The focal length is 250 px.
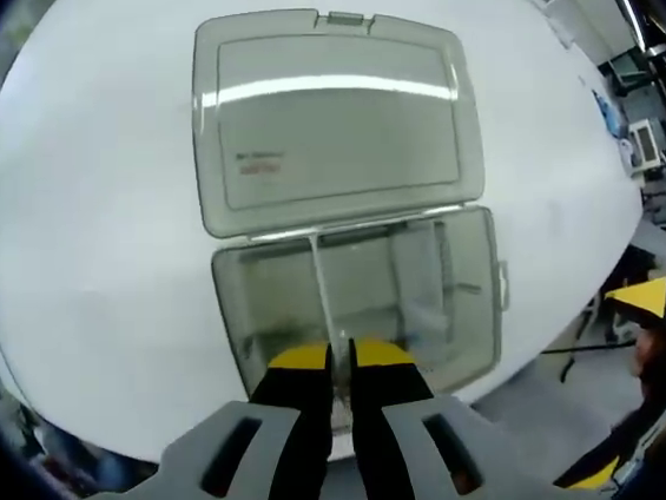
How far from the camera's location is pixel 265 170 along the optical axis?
11.6cm

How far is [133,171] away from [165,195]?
0.038 m

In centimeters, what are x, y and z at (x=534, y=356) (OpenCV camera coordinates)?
(24.9, 13.9, 21.5)

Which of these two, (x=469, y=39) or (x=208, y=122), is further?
(x=469, y=39)

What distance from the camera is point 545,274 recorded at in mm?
214

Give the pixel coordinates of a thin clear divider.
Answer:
(323,295)

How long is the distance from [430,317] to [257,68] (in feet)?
0.530

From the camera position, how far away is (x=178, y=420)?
0.465 ft

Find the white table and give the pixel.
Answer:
[90, 252]

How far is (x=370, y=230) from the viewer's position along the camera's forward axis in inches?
6.60

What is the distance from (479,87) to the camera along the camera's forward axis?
0.641ft

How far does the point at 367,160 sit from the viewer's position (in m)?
0.127

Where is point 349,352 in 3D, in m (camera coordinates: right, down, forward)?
(0.007, 0.041, 0.096)

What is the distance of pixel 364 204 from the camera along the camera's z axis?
0.428 ft

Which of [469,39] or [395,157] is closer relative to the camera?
[395,157]

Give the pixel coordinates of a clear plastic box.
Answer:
[356,306]

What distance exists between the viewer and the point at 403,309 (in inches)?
6.84

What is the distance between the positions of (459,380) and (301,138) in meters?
0.178

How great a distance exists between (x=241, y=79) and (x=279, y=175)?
0.056 meters

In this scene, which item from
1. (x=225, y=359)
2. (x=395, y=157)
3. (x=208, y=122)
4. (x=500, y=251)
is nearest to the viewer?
(x=208, y=122)
